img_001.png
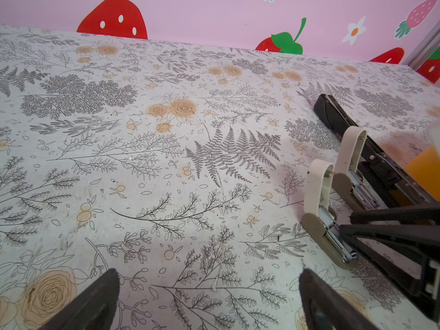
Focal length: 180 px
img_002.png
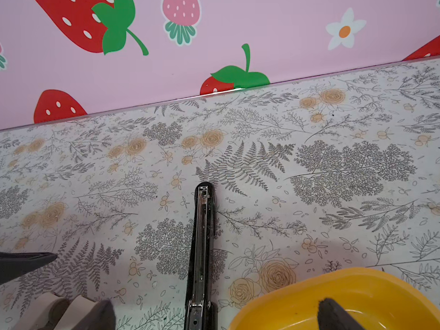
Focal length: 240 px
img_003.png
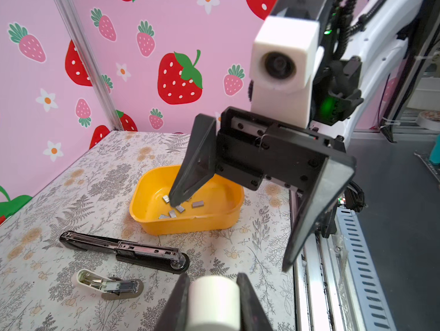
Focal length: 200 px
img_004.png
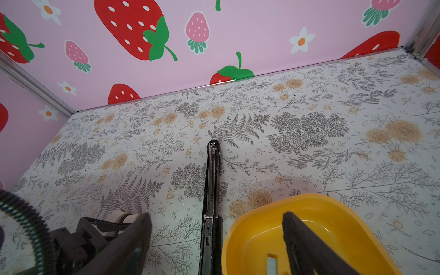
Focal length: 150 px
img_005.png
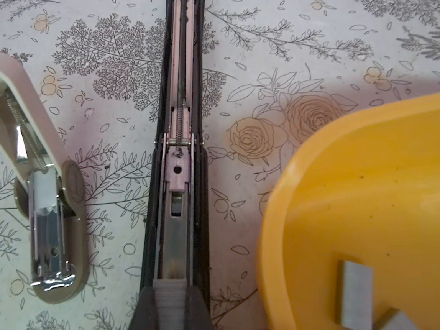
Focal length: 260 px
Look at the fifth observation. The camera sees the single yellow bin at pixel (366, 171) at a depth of 147 mm.
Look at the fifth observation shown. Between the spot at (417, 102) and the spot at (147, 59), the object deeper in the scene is the spot at (147, 59).
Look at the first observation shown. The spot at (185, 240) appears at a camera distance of 183 mm.
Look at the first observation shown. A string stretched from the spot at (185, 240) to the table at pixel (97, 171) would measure 130 mm.
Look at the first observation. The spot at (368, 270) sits 202 mm from the camera.
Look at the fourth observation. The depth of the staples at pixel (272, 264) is 208 mm.
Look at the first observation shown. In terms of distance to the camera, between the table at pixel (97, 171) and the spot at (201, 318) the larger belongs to the table at pixel (97, 171).
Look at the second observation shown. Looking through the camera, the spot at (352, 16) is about 417 mm away.
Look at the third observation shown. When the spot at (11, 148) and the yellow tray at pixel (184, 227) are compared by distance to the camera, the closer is the yellow tray at pixel (184, 227).
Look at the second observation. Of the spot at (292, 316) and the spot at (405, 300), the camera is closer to the spot at (405, 300).
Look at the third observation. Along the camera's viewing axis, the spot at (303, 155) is 160 mm out.
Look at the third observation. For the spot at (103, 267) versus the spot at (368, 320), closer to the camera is the spot at (368, 320).
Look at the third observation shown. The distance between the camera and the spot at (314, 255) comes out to 372 mm.
